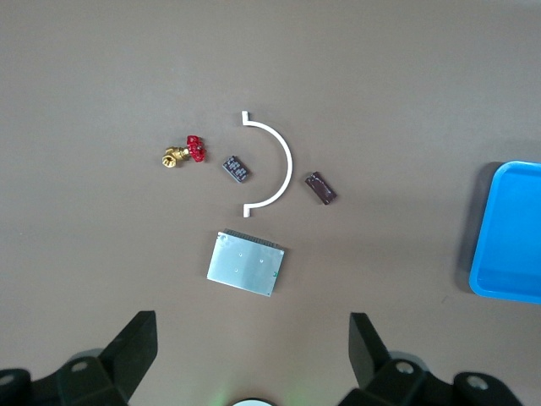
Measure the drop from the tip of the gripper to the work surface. The drop is 48.6 centimetres.
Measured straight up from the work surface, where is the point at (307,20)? Its height is 0.0 centimetres.
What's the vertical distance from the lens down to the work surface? It's 63.7 centimetres up.
